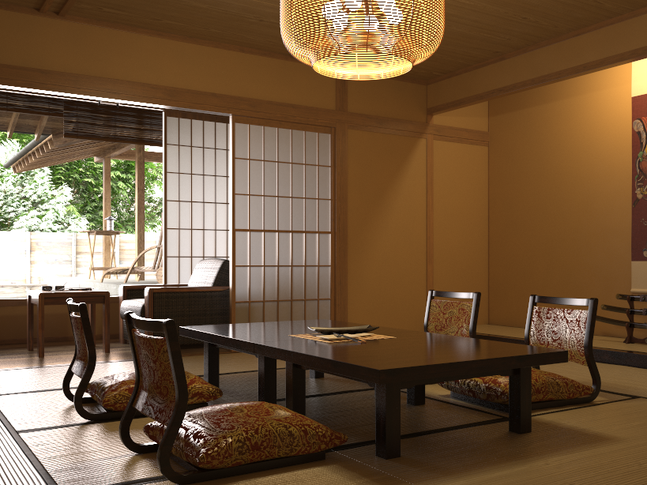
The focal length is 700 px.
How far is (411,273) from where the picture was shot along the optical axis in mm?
6686

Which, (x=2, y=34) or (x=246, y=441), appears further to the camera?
(x=2, y=34)

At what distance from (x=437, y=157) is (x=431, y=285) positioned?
1.26m

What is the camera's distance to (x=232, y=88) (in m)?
5.76

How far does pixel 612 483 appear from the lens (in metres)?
2.27

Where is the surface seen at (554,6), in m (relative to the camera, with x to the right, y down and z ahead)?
(1.60, -1.63, 4.84)

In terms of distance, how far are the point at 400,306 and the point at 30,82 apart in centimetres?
364

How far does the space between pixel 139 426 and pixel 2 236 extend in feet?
32.8

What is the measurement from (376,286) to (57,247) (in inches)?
311

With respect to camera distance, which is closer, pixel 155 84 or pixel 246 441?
pixel 246 441

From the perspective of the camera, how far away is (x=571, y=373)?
4.56m

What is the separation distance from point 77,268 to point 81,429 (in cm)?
1009

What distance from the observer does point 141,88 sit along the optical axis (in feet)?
17.5

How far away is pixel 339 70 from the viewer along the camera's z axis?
375cm

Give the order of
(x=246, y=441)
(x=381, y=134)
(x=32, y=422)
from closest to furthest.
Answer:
1. (x=246, y=441)
2. (x=32, y=422)
3. (x=381, y=134)

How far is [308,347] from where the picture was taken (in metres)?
3.06

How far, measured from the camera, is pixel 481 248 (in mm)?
7169

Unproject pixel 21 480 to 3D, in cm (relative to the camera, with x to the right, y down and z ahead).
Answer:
(-101, 80, 236)

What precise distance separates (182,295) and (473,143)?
131 inches

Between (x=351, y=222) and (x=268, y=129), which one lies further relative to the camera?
(x=268, y=129)

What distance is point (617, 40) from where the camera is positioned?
5.02 meters

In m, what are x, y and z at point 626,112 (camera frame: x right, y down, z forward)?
(2.56, -1.10, 5.87)

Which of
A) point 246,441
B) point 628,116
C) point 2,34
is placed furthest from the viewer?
point 628,116
